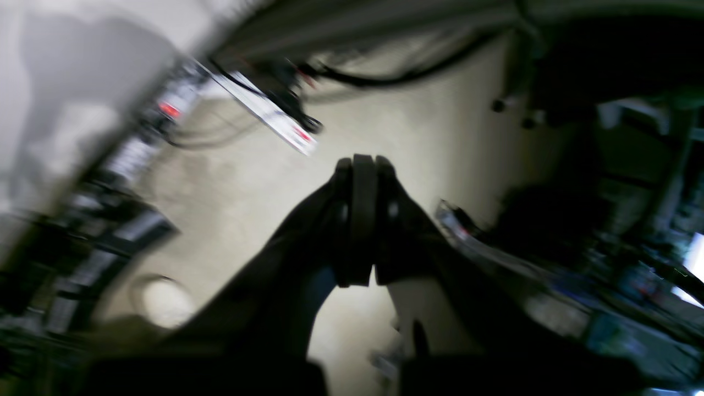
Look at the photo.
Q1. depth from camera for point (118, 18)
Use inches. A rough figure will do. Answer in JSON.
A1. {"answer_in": 6}

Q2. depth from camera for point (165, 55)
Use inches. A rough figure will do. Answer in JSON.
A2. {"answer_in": 6}

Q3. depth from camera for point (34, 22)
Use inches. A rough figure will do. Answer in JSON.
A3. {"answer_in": 5}

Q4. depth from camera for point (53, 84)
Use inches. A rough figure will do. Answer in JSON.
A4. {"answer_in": 5}

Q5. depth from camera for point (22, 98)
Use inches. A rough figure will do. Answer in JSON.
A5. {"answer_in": 5}

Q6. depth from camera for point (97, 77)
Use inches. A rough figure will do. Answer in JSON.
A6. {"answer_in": 6}

